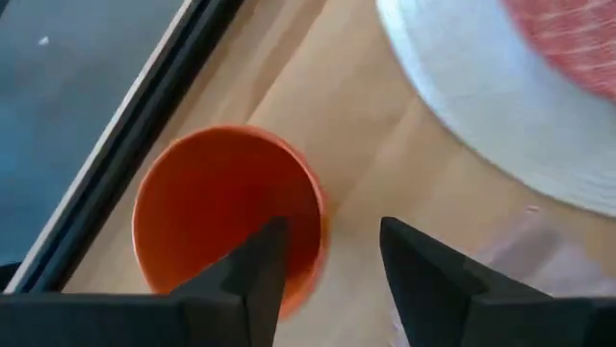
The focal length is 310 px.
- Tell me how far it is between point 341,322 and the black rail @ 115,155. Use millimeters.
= 216
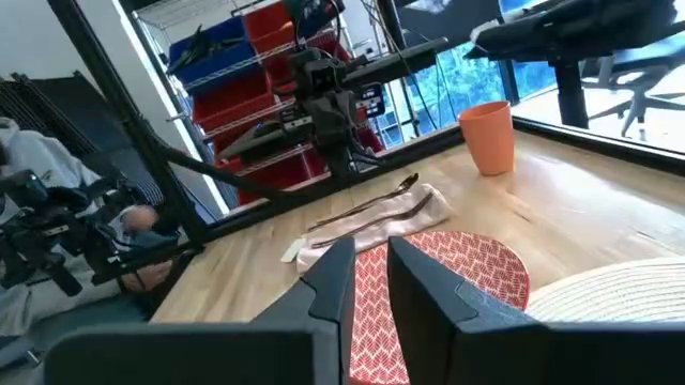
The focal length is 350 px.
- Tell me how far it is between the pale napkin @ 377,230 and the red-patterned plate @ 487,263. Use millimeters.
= 197
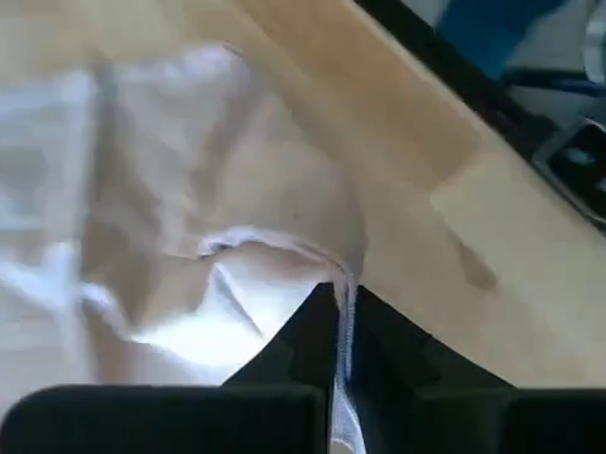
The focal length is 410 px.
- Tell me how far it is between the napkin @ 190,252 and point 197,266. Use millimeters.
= 9
